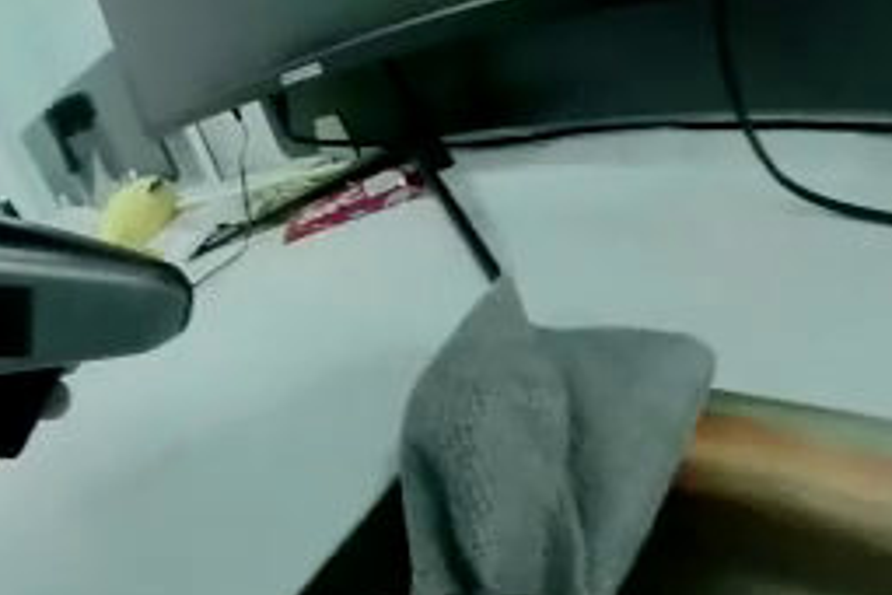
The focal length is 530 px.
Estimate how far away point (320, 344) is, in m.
0.260
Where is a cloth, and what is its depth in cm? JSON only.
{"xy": [543, 439], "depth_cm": 14.4}
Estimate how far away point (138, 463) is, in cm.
22.1
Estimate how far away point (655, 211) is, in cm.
27.6
